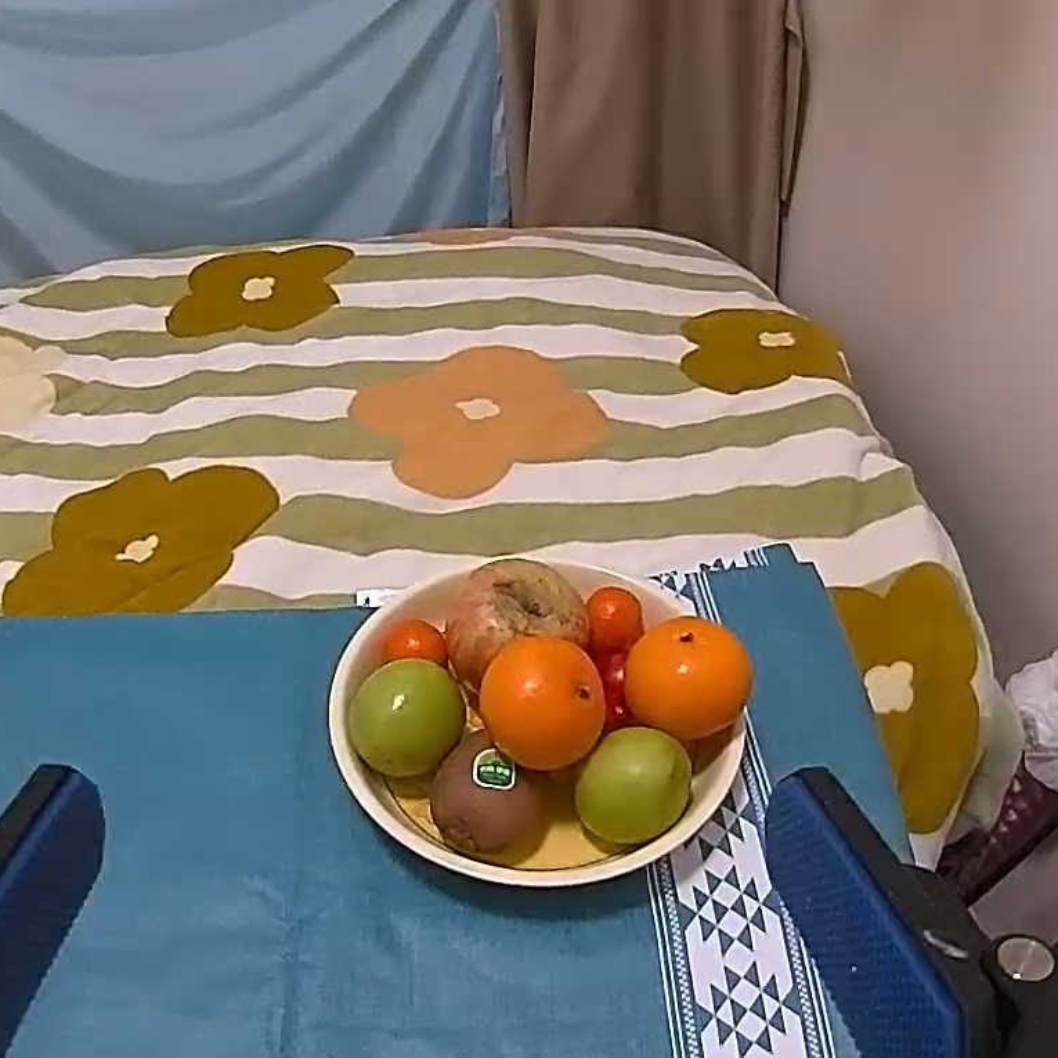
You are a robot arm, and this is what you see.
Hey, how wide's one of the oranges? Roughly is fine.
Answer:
5 centimetres.
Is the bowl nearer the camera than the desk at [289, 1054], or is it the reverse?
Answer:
The desk.
